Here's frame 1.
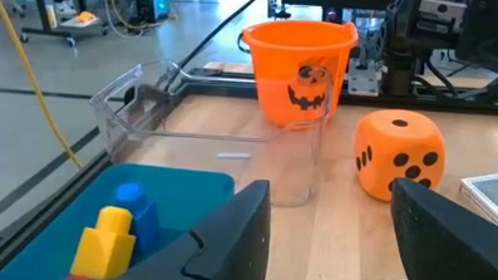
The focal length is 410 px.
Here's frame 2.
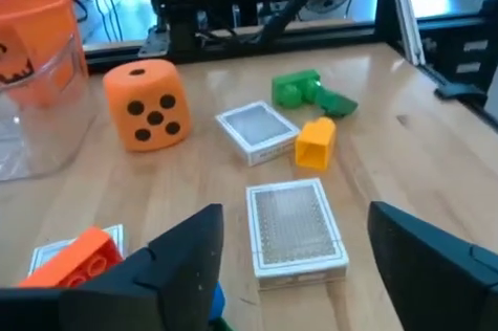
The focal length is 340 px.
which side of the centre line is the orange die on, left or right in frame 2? left
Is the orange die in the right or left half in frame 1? right
